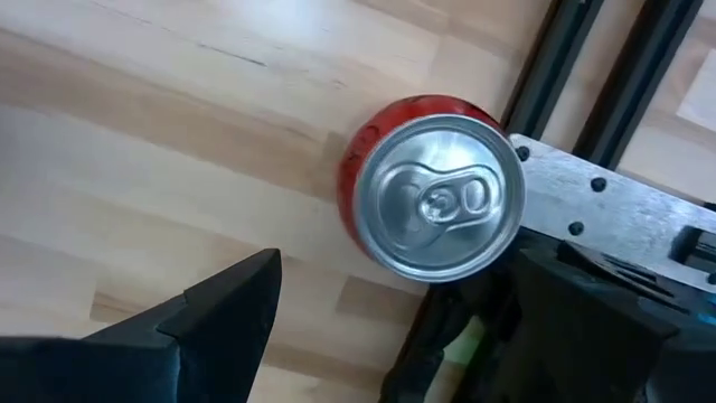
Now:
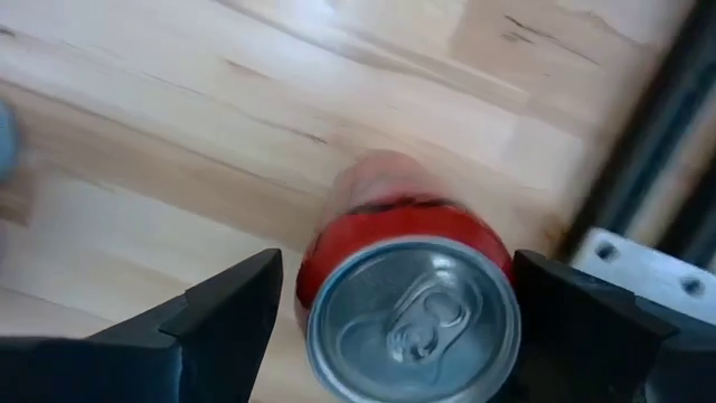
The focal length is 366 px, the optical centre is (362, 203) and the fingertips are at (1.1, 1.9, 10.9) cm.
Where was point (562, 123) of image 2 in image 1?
[480, 41]
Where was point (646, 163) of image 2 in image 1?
[548, 73]
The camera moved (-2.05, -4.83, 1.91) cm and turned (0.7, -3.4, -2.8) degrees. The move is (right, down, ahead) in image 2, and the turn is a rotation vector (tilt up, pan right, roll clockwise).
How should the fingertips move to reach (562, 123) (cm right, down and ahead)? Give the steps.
Same point in image 1: (480, 41)
Lens distortion: small
Without the rotation = (480, 41) rotated by (-0.7, 3.4, 2.8) degrees = (512, 49)
Parallax in y = 49 − 123 = -74 px
Pixels from centre = 49 − 203 = -154 px
Depth = (focal length × move down − pixels from centre × move ahead) ÷ parallax = (366 × (-4.83) − (-154) × 1.91) ÷ (-74) = (-1767.78 − (-294.14)) ÷ (-74) = -1473.64 ÷ (-74) = 19.9 cm
Right of the camera = (x − centre x) × depth ÷ focal length = (562 − 362) × 19.9 ÷ 366 = 10.9 cm
Down from the camera = (y − centre y) × depth ÷ focal length = (123 − 203) × 19.9 ÷ 366 = -4.3 cm
Offset = (right, down, depth) − fingertips = (10.9, -4.3, 19.9) − (1.1, 1.9, 10.9) = (9.8, -6.2, 9.0) cm
Between the fingers? no
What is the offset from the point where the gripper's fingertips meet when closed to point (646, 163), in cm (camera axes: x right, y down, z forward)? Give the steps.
Same point in image 1: (548, 73)
Lens distortion: small
Without the rotation = (548, 73) rotated by (-0.7, 3.4, 2.8) degrees = (582, 84)
Parallax in y = 84 − 163 = -79 px
Pixels from centre = 84 − 203 = -119 px
Depth = (focal length × move down − pixels from centre × move ahead) ÷ parallax = (366 × (-4.83) − (-119) × 1.91) ÷ (-79) = (-1767.78 − (-227.29)) ÷ (-79) = -1540.49 ÷ (-79) = 19.5 cm
Right of the camera ≈ 15.3 cm
Down from the camera ≈ -2.1 cm
Offset = (right, down, depth) − fingertips = (15.3, -2.1, 19.5) − (1.1, 1.9, 10.9) = (14.2, -4.0, 8.6) cm
Between the fingers? no
